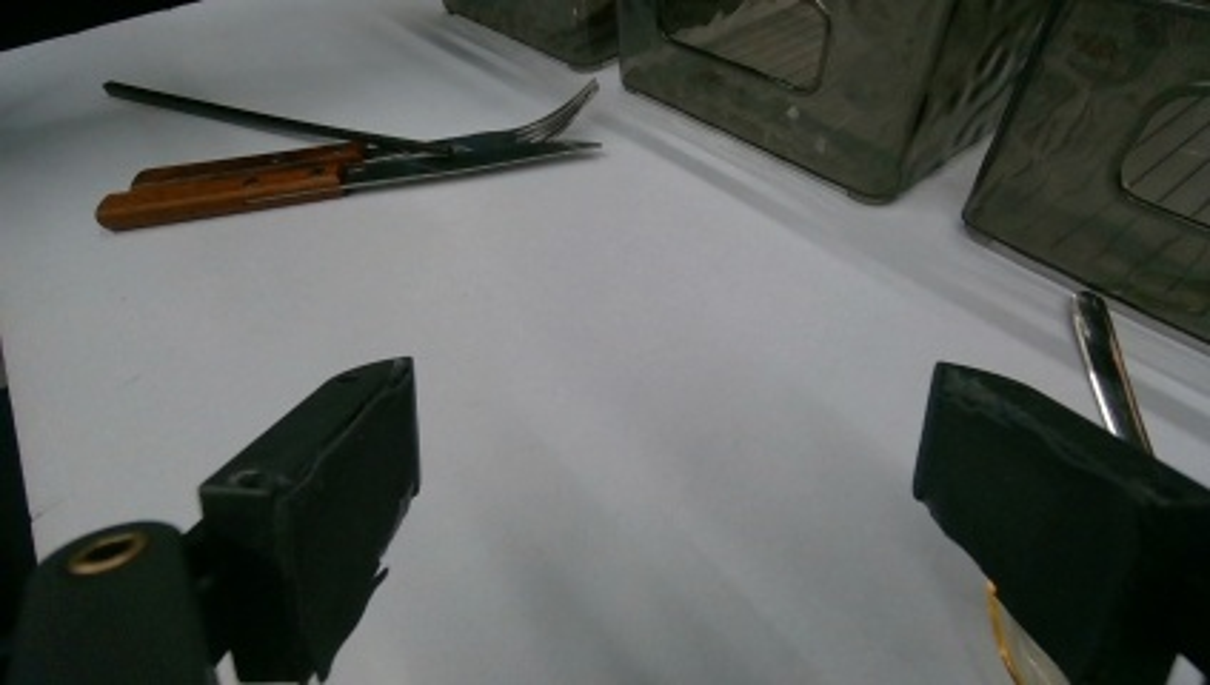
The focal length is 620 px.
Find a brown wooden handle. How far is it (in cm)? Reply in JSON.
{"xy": [161, 204], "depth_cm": 24.6}
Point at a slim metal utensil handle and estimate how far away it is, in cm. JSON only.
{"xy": [198, 107], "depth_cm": 32.5}
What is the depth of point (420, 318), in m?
0.203
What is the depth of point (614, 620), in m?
0.133
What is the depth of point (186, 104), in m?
0.328
